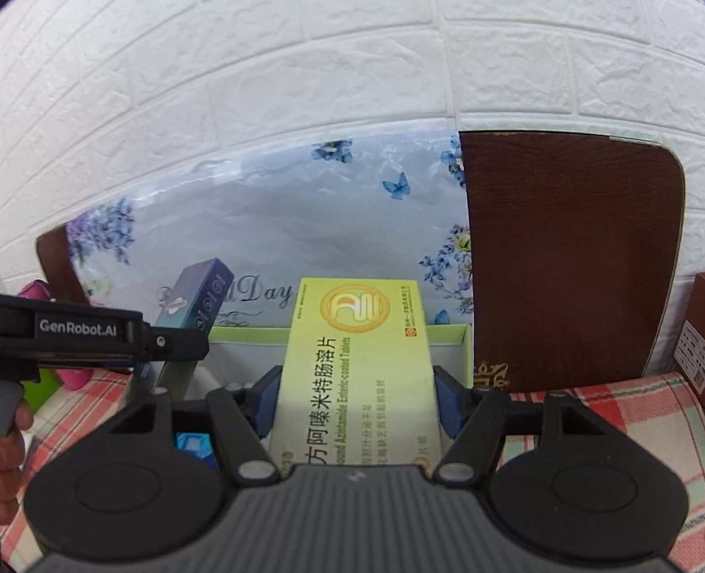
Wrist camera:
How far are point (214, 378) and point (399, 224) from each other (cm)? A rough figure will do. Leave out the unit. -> 24
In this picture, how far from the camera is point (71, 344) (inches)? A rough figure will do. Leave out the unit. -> 4
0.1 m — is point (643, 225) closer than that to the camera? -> No.
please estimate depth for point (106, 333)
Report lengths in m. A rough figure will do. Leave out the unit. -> 0.11
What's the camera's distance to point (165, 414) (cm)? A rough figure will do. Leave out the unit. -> 7
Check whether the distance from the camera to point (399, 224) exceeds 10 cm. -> Yes.
